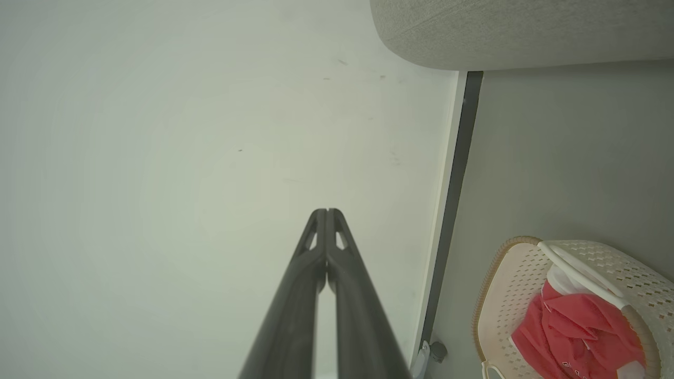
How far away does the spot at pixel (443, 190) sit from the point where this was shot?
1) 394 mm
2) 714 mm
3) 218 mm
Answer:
2
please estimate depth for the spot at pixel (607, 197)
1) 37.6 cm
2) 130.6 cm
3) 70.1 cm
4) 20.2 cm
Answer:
1
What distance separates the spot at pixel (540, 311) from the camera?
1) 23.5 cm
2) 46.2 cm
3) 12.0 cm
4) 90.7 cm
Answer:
2
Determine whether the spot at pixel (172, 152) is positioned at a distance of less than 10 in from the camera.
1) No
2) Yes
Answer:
1
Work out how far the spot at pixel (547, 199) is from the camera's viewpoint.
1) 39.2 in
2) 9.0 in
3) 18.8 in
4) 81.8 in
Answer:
3
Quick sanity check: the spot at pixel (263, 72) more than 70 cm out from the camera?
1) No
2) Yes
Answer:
1
